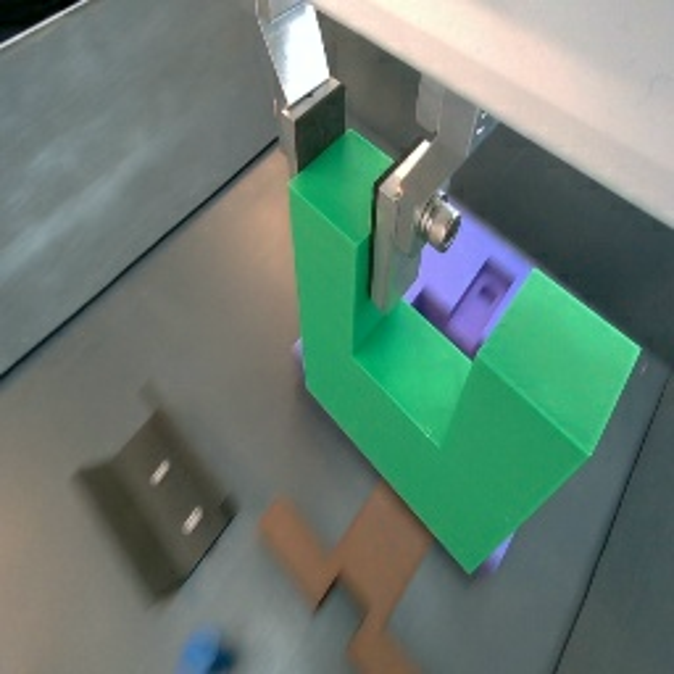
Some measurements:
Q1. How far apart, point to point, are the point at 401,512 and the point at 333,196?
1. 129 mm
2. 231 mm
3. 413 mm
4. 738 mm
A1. 2

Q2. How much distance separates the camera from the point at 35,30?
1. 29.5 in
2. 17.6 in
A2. 2

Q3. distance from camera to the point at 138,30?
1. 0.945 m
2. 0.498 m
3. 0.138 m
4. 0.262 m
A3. 2

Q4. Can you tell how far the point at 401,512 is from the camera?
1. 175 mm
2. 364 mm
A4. 2

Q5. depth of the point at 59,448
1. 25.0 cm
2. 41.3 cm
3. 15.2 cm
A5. 2

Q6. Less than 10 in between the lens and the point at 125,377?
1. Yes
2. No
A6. 2

